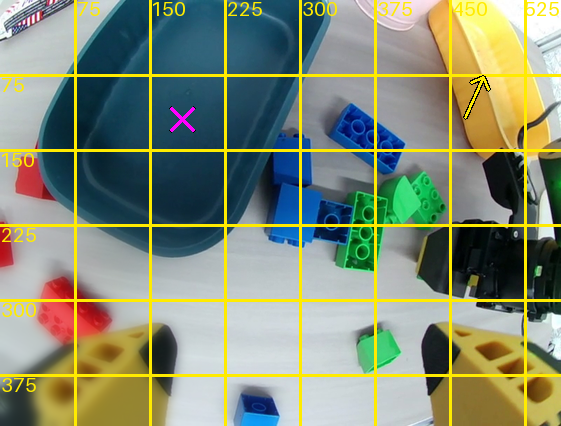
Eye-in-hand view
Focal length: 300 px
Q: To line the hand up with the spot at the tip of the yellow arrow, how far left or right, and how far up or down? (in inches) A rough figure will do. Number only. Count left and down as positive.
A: -8, -4
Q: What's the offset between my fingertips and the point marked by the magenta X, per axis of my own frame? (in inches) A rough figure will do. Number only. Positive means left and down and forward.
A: 4, -2, 7
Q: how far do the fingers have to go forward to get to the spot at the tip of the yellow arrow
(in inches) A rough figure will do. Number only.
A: 8
